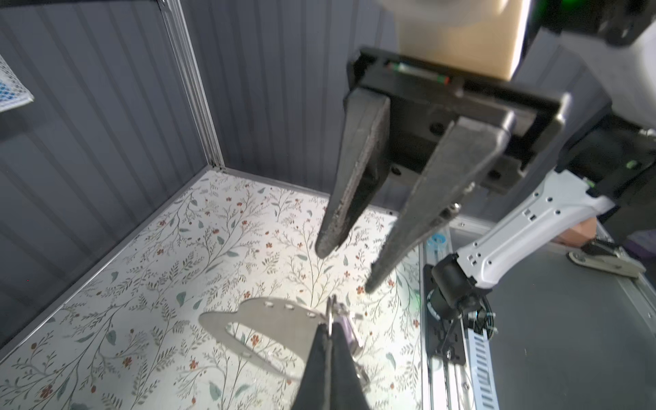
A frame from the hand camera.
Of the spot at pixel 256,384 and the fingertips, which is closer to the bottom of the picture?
The spot at pixel 256,384 is nearer the bottom of the picture than the fingertips.

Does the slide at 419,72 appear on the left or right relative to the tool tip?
Confirmed: right.

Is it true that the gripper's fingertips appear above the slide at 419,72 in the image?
No.

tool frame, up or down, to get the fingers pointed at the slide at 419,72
The gripper should go up.

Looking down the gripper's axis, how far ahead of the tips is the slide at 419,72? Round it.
Close to 6 centimetres.

